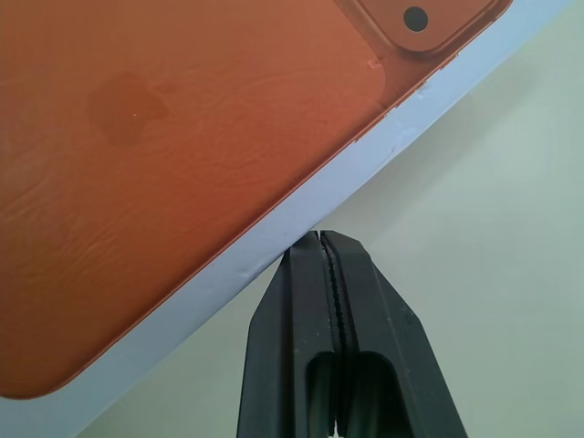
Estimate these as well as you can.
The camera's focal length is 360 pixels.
Given 0.05 m, is point (50, 300) nearer the camera than that?
Answer:
no
I want to know how far point (372, 380) is from point (422, 206). No need to be exact.
Answer:
0.09 m
Estimate the camera's range to point (98, 66). No need to be exact.
Answer:
0.09 m
Report the depth value at point (163, 259). No need to be exact.
Answer:
0.09 m
In this picture, how far from the camera is point (124, 247)? No need to be exact.
Answer:
0.09 m
Which one is closer to the lens, point (422, 206) or point (372, 380), in this image?
Answer:
point (372, 380)
